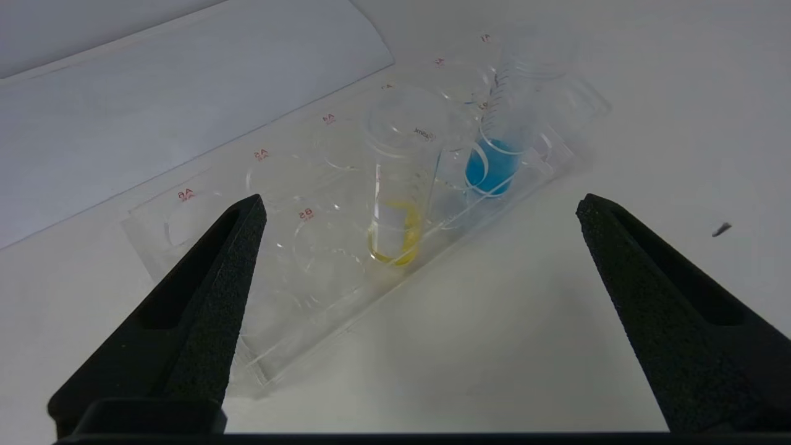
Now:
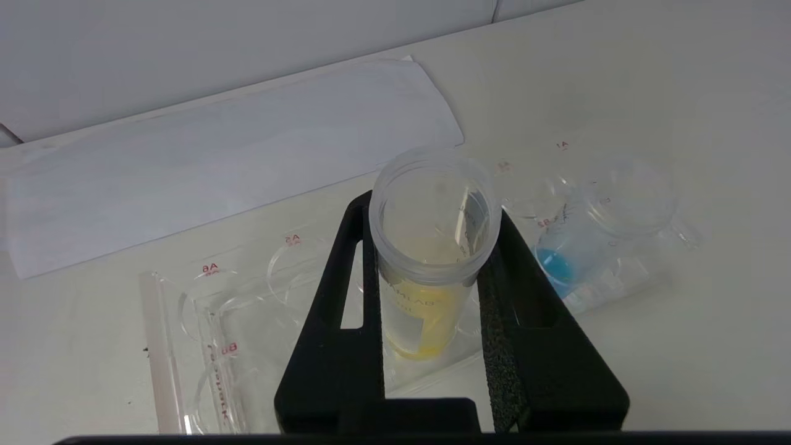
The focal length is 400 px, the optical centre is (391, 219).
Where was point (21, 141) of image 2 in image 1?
out of view
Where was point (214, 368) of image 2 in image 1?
hidden
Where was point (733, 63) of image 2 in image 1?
out of view
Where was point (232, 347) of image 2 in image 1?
hidden
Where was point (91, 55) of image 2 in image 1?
out of view
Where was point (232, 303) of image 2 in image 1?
hidden
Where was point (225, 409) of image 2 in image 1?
hidden
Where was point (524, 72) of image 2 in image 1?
out of view
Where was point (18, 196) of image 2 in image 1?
out of view
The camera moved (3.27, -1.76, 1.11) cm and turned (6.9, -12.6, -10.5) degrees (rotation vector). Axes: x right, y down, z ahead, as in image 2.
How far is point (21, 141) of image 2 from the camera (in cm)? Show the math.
In image 1: out of view, so can't triangulate
Depth ≈ 28.7 cm
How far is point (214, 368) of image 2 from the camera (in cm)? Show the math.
In image 1: hidden, so can't triangulate
Depth ≈ 21.5 cm
